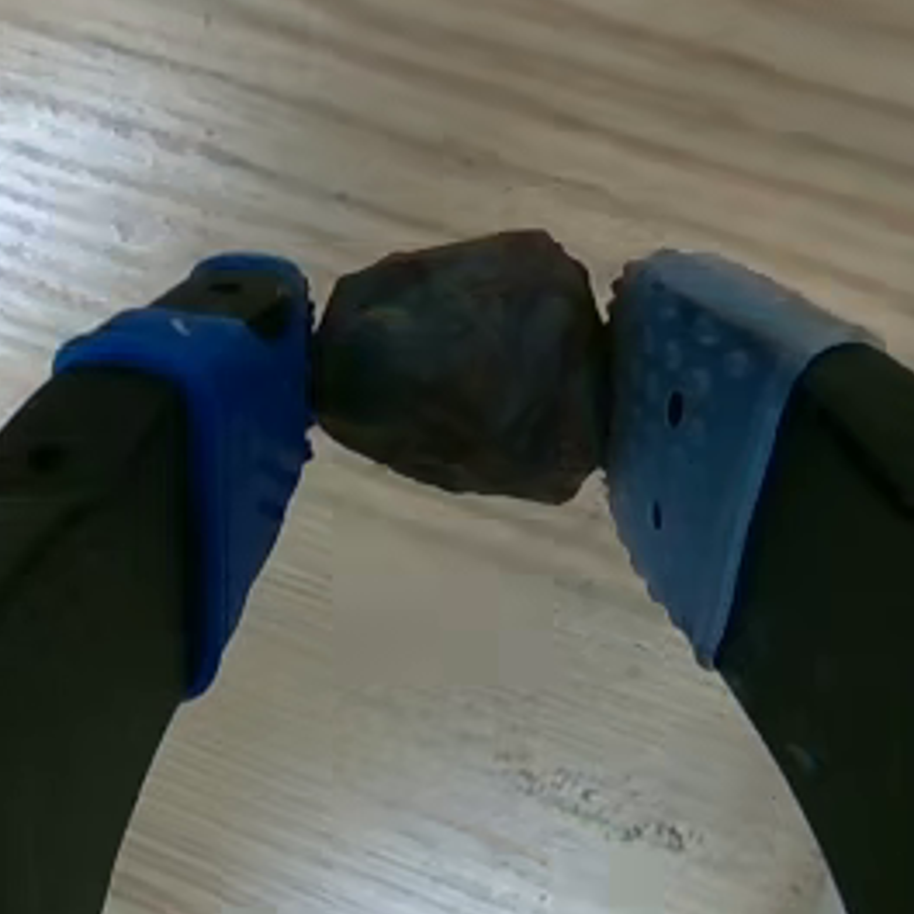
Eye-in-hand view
### Estimate the small dark lumpy rock's real width, not how big it looks in the image. I need it in centimeters.
2.9 centimeters.

